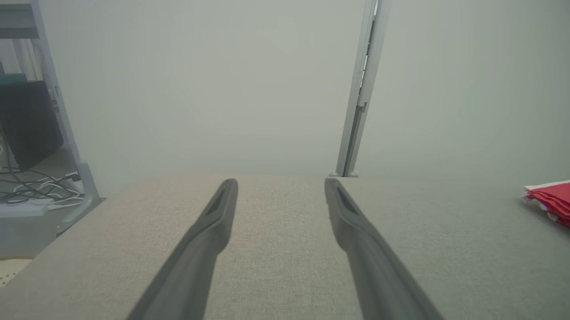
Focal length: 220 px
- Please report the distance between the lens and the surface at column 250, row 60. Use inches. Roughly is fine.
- 26 in from the camera.
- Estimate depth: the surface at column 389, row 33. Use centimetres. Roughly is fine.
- 65 cm or so.
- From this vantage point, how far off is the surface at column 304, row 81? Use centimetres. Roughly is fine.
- About 70 cm.
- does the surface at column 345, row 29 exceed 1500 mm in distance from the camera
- No
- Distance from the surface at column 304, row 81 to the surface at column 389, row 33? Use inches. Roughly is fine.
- roughly 11 in
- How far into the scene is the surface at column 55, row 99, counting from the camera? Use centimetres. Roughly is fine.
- 68 cm.
